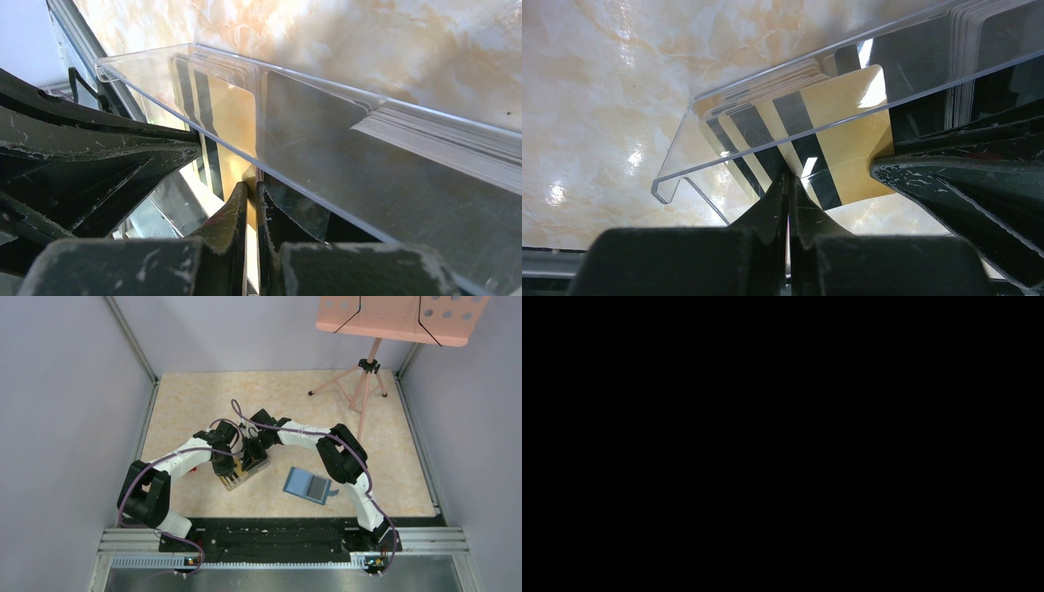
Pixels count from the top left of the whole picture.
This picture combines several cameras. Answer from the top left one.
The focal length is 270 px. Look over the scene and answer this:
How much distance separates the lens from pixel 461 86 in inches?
3.19

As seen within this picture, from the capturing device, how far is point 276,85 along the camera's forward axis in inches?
5.02

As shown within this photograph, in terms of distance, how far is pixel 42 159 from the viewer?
0.292 feet

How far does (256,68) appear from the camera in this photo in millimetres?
139

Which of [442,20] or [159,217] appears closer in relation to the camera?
[442,20]

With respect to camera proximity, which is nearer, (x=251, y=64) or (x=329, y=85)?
(x=329, y=85)

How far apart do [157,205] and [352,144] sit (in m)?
0.386

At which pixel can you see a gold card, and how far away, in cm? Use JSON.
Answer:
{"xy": [233, 120], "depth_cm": 11.4}

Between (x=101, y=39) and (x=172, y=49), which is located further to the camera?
(x=101, y=39)

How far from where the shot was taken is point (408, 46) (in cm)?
8.7

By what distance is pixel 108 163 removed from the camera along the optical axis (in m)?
0.125

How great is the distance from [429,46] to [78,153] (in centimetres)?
12.9

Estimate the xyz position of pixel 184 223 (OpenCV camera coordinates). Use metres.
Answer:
(-0.106, 0.101, 0.367)

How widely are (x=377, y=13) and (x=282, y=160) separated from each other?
60 mm

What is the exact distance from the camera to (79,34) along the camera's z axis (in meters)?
0.394

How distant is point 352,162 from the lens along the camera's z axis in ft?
0.315

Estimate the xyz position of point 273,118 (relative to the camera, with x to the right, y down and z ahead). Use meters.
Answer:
(0.005, -0.013, 0.114)

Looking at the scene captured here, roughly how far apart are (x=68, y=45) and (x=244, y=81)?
490 millimetres
